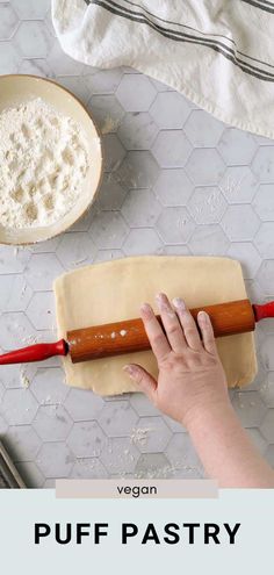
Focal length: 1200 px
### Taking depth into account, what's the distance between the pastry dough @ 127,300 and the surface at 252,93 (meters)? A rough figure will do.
about 0.34 m

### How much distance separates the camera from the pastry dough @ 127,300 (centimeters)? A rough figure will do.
about 165 cm

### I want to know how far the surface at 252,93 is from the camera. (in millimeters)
about 1674 mm

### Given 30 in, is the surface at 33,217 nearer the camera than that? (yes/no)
no

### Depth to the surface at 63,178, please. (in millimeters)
about 1631 mm

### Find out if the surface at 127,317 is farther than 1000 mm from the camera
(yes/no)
yes

